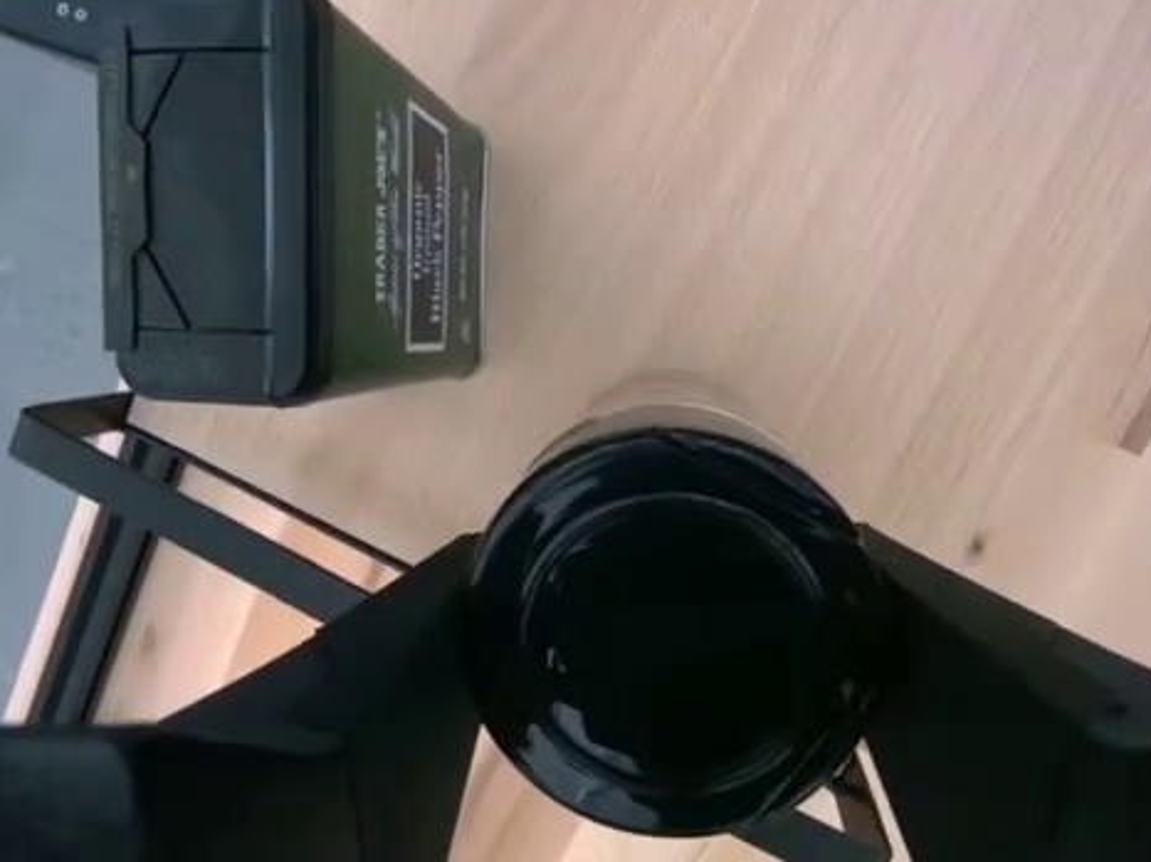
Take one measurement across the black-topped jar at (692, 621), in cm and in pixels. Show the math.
Real span: about 4.3 cm
Edge pixels: (468, 621), (883, 621)
Span in pixels = 883 - 468 = 415 px
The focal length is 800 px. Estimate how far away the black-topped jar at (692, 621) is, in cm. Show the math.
Depth = focal length * real span / span in pixels = 800 * 4.3 / 415 = 8.3 cm
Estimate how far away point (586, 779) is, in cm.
8.3
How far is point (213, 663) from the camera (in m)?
0.368
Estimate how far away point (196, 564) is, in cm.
36.4
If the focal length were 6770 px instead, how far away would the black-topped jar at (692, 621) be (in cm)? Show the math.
Depth = focal length * real span / span in pixels = 6770 * 4.3 / 415 = 70.1 cm
